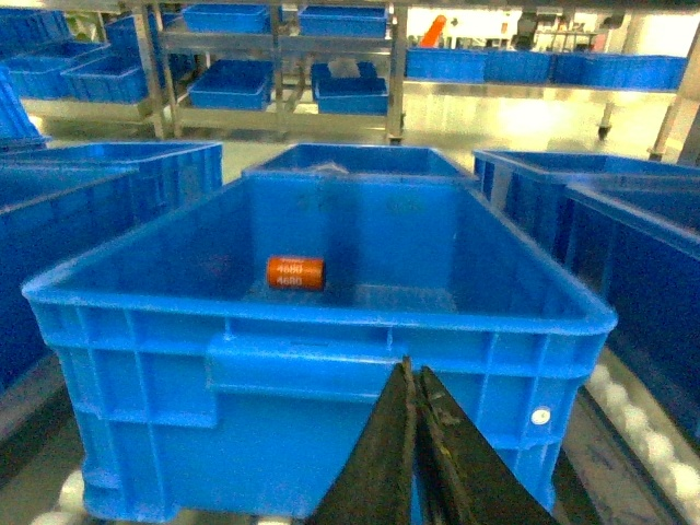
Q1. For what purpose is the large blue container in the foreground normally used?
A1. Storing and transporting items

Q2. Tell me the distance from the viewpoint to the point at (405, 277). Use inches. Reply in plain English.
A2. The point at (405, 277) appears at a camera distance of 25.9 inches.

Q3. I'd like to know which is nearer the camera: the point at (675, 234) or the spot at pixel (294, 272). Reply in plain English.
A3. In this photo, of the point at (675, 234) and the spot at pixel (294, 272), the one closer to the camera is the point at (675, 234).

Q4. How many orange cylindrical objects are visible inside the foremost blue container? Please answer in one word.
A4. One

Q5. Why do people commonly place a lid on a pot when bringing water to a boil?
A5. A lid retains heat, which allows the water to boil sooner.

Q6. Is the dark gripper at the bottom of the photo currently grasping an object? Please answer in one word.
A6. No

